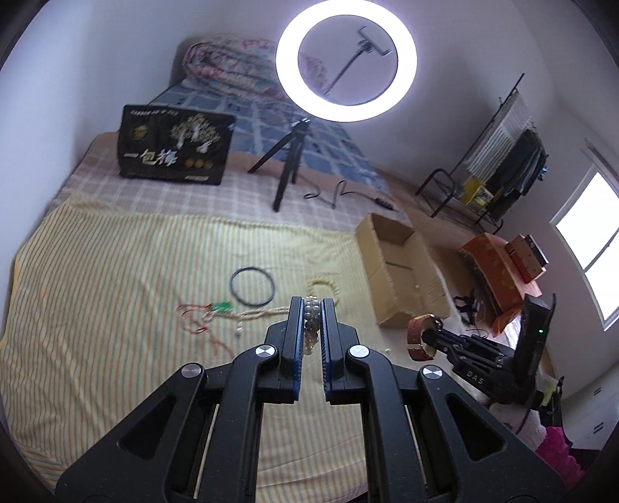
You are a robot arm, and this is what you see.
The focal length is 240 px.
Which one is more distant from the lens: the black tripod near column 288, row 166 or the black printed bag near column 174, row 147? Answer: The black tripod.
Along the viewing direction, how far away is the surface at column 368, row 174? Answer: The camera is 94.5 cm from the surface at column 368, row 174.
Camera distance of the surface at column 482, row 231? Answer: 260.0 cm or so.
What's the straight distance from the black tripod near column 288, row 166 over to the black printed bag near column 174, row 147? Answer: They're about 24.0 cm apart.
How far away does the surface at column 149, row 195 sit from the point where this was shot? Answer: Around 36.5 cm.
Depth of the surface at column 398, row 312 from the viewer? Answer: 36.8 cm from the camera.
